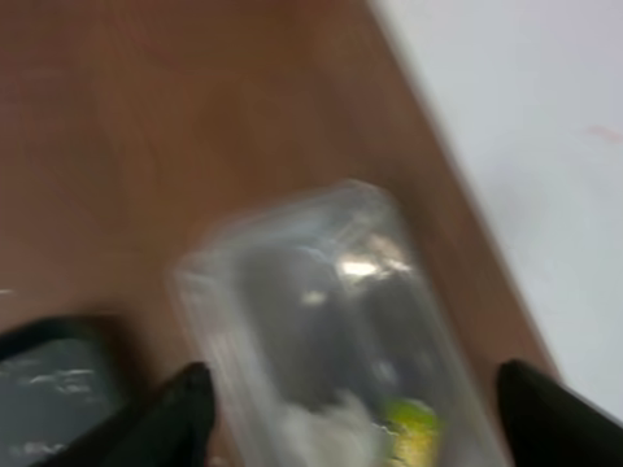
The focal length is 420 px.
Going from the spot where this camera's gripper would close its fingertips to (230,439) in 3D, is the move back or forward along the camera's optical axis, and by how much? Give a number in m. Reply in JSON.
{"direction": "forward", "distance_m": 0.228}

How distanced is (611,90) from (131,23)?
0.437 m

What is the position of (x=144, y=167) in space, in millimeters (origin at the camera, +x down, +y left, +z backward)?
(-55, 138, -367)

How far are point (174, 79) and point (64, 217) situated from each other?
6.27 inches

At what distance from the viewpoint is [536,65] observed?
39.0 centimetres

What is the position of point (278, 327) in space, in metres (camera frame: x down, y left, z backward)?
(0.080, 0.027, -0.361)

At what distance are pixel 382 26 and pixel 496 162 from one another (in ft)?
0.760

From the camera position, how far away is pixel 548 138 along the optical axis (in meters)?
0.399

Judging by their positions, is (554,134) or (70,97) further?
(554,134)

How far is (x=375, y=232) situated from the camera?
427mm

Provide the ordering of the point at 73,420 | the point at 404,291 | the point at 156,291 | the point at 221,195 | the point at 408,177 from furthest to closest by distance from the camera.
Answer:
the point at 408,177, the point at 404,291, the point at 221,195, the point at 156,291, the point at 73,420

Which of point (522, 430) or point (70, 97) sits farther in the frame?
point (70, 97)

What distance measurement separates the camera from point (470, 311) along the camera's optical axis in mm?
445

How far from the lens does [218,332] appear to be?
34.4 centimetres

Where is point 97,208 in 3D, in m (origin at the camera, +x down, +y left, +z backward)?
(-0.020, 0.165, -0.344)

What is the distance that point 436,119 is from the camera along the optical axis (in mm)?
516

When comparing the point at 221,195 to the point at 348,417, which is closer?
the point at 348,417

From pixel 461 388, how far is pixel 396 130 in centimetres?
29.2

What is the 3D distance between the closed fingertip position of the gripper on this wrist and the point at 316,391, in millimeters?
278

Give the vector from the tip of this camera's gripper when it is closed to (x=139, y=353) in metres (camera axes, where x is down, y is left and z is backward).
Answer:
(0.054, 0.134, -0.227)

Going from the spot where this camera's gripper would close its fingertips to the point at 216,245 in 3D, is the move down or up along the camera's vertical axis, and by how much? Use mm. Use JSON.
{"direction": "up", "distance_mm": 24}

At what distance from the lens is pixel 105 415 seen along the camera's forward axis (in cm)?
30.1

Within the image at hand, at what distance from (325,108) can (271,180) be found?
0.369 ft

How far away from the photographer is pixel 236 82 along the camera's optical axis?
427 millimetres

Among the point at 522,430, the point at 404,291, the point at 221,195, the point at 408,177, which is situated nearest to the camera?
the point at 522,430

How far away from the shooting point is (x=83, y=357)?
0.307 metres

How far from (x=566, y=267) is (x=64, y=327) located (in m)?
0.456
